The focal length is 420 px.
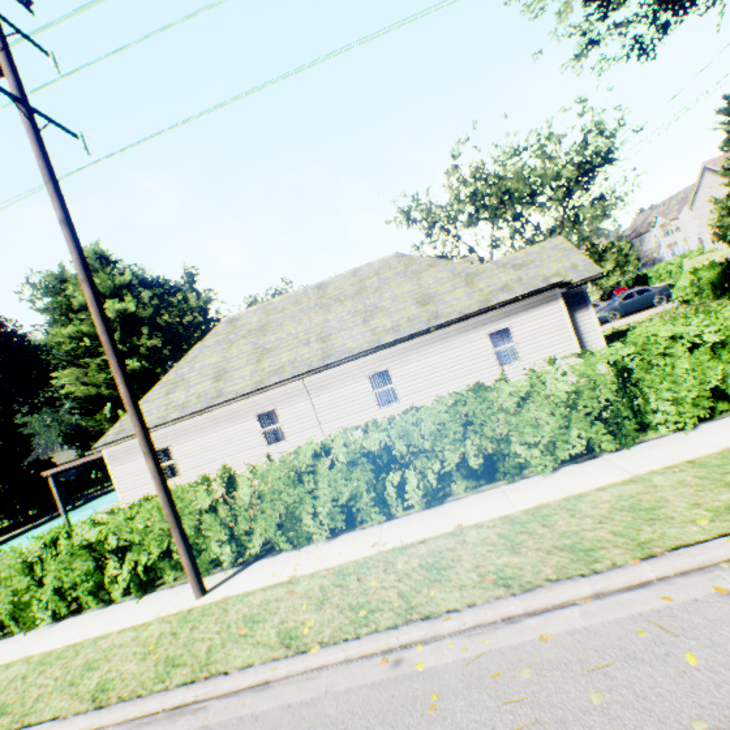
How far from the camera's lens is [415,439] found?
7546 mm

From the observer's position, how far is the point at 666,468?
19.4 feet

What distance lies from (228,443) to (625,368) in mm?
15097

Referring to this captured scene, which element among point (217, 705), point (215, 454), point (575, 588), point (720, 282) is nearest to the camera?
point (575, 588)

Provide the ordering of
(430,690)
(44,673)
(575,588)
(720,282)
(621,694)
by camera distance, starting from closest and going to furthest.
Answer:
(621,694), (430,690), (575,588), (44,673), (720,282)

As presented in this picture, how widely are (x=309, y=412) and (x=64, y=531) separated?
31.7 ft

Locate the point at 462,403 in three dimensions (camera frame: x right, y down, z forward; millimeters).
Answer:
(1879, 739, 8022)

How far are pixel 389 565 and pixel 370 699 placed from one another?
2163 mm

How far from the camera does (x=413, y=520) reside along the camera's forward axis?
7249 mm

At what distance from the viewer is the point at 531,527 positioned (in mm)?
5645

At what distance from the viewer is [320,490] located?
7.77 meters

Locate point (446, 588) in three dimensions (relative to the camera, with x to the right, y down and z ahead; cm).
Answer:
(98, 267, 495)

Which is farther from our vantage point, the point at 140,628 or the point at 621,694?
the point at 140,628

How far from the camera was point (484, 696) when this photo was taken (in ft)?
11.4

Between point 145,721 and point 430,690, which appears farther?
point 145,721

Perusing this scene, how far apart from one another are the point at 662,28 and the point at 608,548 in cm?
1556

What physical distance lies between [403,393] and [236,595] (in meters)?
11.0

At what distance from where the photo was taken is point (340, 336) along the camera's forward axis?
17.9m

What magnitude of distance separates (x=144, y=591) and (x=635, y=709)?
8.50 m

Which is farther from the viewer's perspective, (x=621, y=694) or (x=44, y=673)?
(x=44, y=673)

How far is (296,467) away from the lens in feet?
25.5

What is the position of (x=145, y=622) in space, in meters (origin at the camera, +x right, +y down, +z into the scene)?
(-3.69, 4.32, 7.01)

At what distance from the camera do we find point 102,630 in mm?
7333
